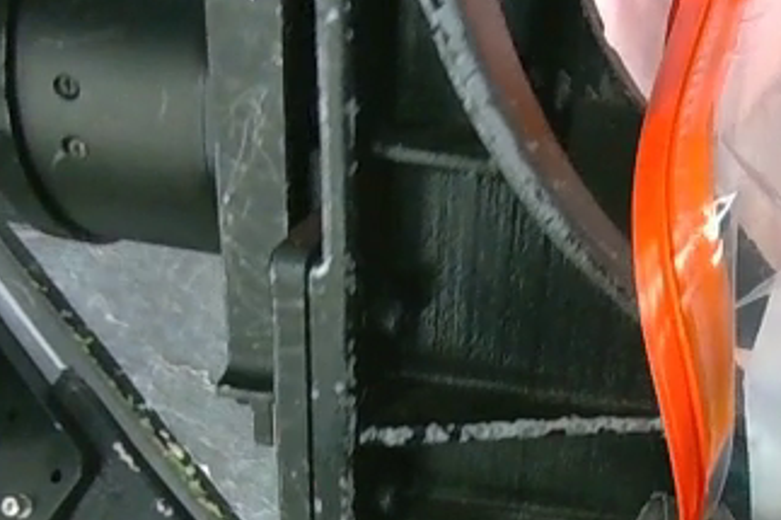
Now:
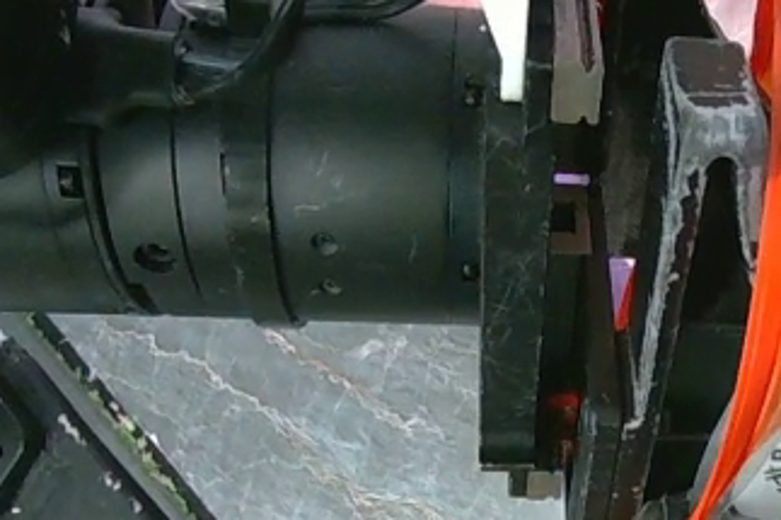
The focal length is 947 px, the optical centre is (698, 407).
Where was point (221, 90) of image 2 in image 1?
moved
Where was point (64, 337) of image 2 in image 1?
[121, 368]
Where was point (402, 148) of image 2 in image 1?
moved
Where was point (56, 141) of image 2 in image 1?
moved
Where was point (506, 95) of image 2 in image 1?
moved
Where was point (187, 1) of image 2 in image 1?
moved
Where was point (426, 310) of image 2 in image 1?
moved
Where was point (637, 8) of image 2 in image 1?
moved
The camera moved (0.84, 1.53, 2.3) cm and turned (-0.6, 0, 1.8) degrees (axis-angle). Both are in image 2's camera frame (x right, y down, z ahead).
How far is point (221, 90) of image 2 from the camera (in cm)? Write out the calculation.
In image 1: it moved, so can't triangulate
Depth by eye ~ 13.8 cm
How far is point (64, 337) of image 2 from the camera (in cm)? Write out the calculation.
In image 1: (121, 368)
Lens distortion: too large to triangulate
Depth by eye ~ 36.9 cm
